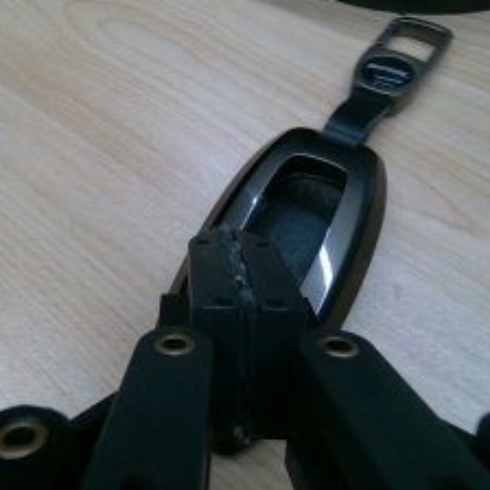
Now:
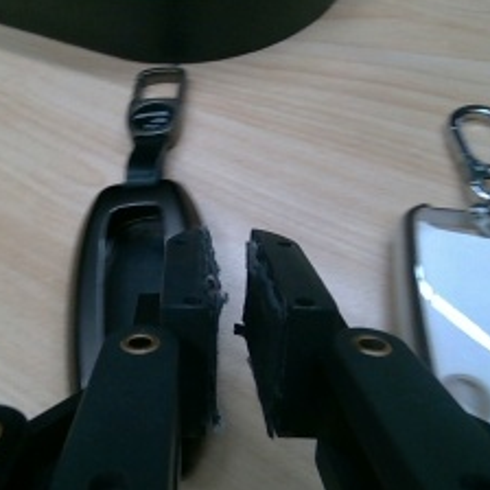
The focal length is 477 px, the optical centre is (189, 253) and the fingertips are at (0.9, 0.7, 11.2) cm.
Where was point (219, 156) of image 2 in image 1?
[464, 130]
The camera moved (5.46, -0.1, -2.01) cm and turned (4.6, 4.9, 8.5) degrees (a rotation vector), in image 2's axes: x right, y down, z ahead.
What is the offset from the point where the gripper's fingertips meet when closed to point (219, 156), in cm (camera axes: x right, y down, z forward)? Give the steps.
Same point in image 1: (464, 130)
Lens distortion: small
Without the rotation = (464, 130) rotated by (-4.6, -4.9, -8.5) degrees = (391, 140)
Shift in x = 391 - 219 = 172 px
Pixels from centre = 391 - 189 = 202 px
Depth = (focal length · move right - pixels from centre · move ahead) / shift = (477 · 5.46 - 202 · (-2.01)) / 172 = (2604.42 - (-406.02)) / 172 = 3010.44 / 172 = 17.5 cm
Right of the camera = (x - centre x) · depth / focal length = (219 - 189) · 17.5 / 477 = 1.1 cm
Down from the camera = (y - centre y) · depth / focal length = (156 - 253) · 17.5 / 477 = -3.6 cm
Offset = (right, down, depth) - fingertips = (1.1, -3.6, 17.5) - (0.9, 0.7, 11.2) = (0.2, -4.3, 6.3) cm
Between the fingers? no
